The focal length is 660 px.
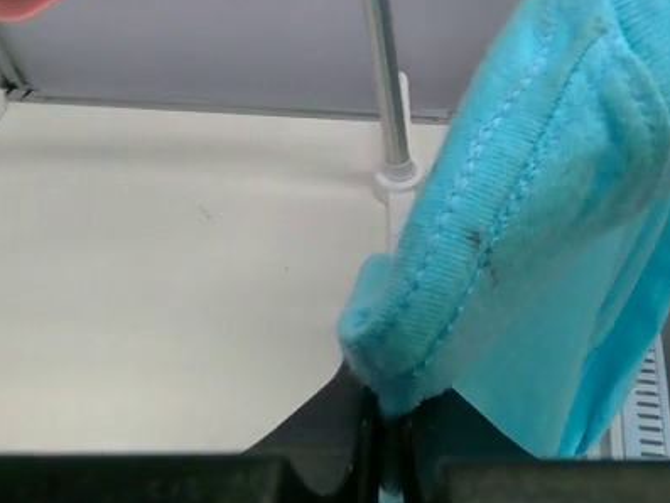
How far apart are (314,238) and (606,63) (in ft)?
1.97

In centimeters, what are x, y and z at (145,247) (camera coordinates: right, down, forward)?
(-19.7, -0.4, 71.3)

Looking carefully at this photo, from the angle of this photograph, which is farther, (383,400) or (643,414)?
(643,414)

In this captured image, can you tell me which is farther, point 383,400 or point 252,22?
point 252,22

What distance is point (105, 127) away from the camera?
85.9 centimetres

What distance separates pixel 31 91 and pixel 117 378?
55.5 centimetres

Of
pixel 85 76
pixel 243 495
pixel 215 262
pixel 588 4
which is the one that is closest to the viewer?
pixel 243 495

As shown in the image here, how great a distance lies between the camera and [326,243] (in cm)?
68.4

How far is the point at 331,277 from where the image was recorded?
2.147 ft

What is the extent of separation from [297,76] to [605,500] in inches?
35.02

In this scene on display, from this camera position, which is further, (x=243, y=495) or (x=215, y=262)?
(x=215, y=262)

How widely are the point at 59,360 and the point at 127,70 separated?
0.47m

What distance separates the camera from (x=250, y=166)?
779 mm

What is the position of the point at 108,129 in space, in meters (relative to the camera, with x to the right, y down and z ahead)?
(-0.281, -0.153, 0.856)

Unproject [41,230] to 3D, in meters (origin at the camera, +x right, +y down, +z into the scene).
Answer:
(-0.317, -0.023, 0.747)

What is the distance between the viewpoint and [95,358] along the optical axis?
62.6cm

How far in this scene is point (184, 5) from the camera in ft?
2.76

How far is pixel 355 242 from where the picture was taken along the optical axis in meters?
0.68

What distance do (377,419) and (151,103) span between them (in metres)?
0.86

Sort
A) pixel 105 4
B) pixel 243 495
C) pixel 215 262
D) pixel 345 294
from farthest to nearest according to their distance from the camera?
pixel 105 4 → pixel 215 262 → pixel 345 294 → pixel 243 495

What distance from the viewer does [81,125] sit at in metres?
0.87

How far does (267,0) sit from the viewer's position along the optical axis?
0.81 meters

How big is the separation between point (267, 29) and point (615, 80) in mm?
797
